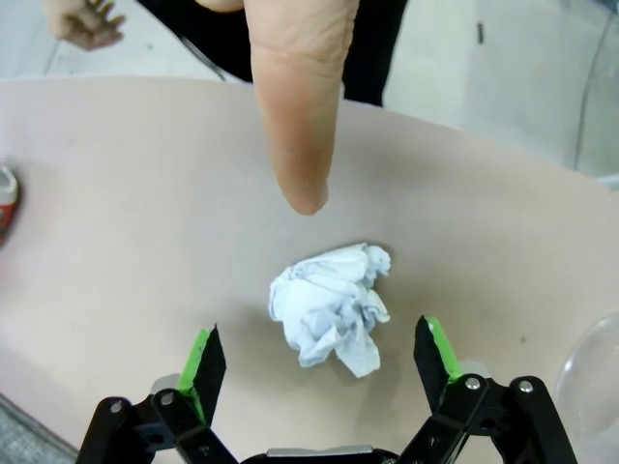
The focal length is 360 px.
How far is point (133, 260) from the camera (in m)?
0.186
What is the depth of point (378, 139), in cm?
16.7
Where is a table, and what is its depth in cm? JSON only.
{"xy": [127, 214], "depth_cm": 18.6}
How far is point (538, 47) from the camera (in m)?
0.923
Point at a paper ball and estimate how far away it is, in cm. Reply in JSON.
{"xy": [331, 304], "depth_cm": 14.6}
